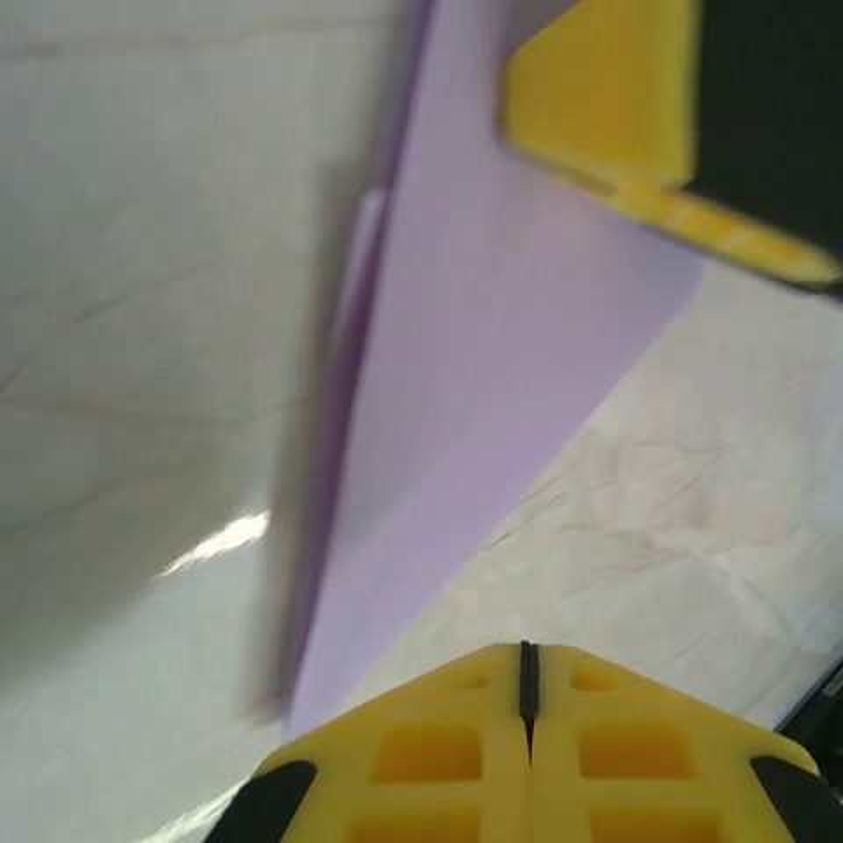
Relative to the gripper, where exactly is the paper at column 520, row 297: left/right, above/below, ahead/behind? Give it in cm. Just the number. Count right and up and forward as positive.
(-0.1, 3.4, 6.7)
